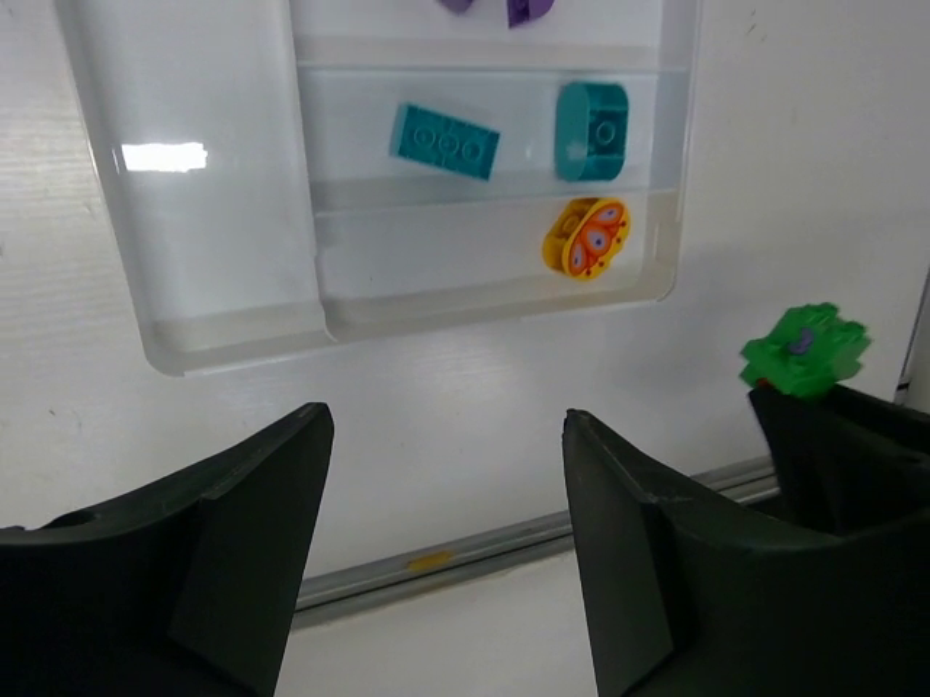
sideways offset of the green lego from fingertips (mm): 177 right
the white tray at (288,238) offset from gripper (L/R) (mm): 107 left
gripper advance to level with the green lego (mm): 99
